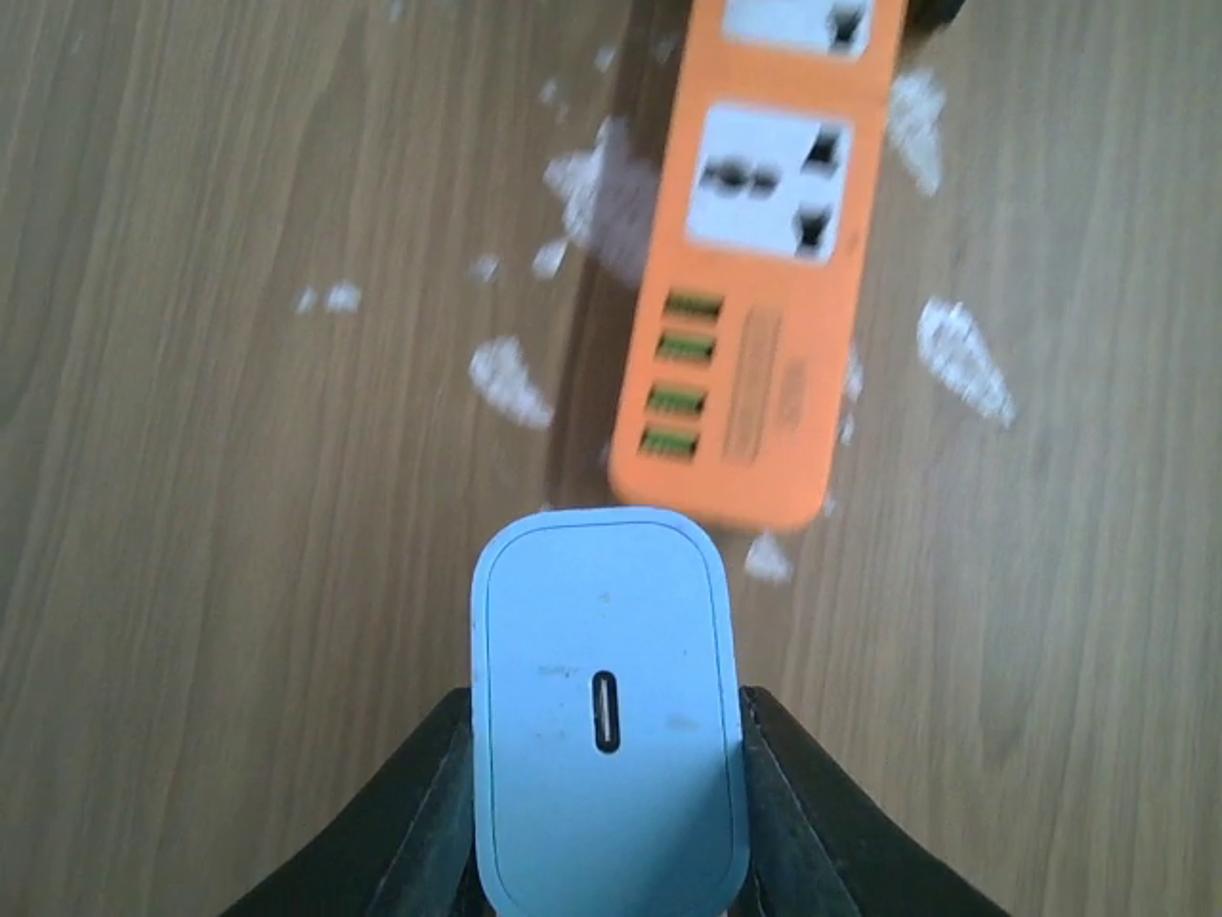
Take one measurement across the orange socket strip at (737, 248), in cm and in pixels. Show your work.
Actual span ~ 4.8 cm
Opposite edges: (654, 233), (862, 271)
Apparent span = sqrt((862 - 654)**2 + (271 - 233)**2) = 211 px
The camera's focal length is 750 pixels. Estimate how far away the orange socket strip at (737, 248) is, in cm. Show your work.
Depth = focal length * actual span / apparent span = 750 * 4.8 / 211 = 17.1 cm
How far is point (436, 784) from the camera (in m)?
0.068
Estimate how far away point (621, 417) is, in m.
0.168
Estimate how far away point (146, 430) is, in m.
0.205
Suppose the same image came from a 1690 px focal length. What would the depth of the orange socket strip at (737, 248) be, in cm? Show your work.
Depth = focal length * actual span / apparent span = 1690 * 4.8 / 211 = 38.4 cm
